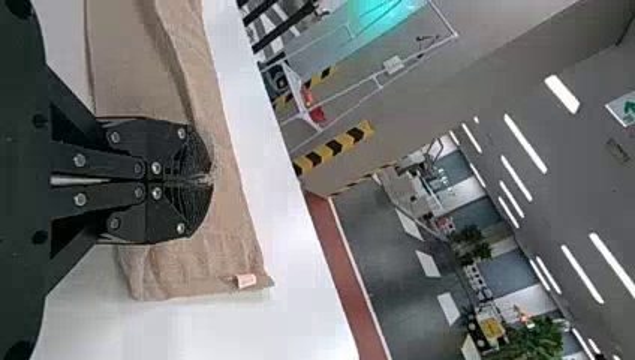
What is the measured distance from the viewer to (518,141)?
6248mm

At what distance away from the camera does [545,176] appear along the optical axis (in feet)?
19.15

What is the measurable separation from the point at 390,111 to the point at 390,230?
3401 mm

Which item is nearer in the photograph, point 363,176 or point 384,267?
point 363,176

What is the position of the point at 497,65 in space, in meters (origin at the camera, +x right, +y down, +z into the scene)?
(1.221, -0.787, 2.245)

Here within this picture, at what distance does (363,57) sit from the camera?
2.58 metres

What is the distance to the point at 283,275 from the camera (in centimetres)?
45.3

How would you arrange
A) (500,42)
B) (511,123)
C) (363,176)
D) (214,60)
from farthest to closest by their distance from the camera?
(511,123) > (363,176) > (500,42) > (214,60)

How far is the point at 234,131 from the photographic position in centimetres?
53.6

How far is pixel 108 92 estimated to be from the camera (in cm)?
32.1

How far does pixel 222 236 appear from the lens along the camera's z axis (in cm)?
38.1

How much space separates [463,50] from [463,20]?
240 millimetres

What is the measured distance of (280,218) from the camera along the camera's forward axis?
0.53 meters

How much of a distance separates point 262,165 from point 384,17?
236.6 centimetres

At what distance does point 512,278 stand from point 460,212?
318.4cm

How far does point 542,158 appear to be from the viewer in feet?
18.03

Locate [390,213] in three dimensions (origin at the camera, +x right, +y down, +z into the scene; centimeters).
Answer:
(127.3, 66.2, 611.9)

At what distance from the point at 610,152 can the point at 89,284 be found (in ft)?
14.77

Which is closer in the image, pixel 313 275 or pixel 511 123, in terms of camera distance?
pixel 313 275

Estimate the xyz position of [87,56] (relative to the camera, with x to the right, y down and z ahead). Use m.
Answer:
(-0.245, -0.127, 0.335)

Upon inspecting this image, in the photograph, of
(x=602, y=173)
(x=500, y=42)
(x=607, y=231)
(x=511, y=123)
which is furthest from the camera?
(x=511, y=123)

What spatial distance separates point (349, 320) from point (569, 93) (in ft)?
11.05

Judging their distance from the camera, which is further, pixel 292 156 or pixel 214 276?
pixel 292 156
